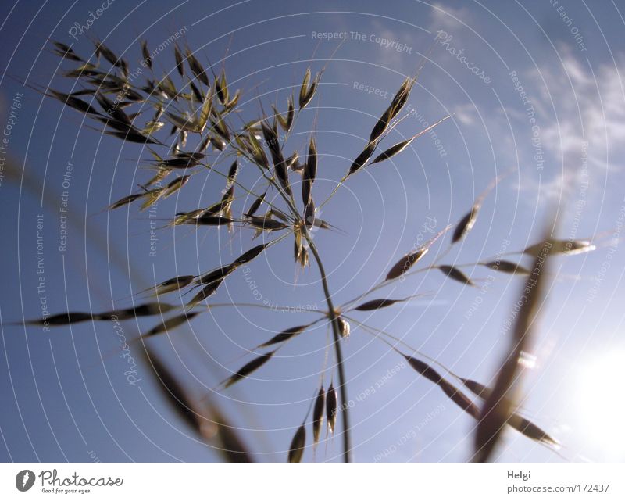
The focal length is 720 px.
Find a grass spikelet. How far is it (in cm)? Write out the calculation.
Location: (510, 364)
Endpoints: (480, 461), (548, 241)
Size in pixels = √((548 - 480)² + (461 - 241)²) = 230 px
Real size ≈ 1.6 cm
Depth = focal length · real size / size in pixels = 720 · 1.6 / 230 = 5.0 cm
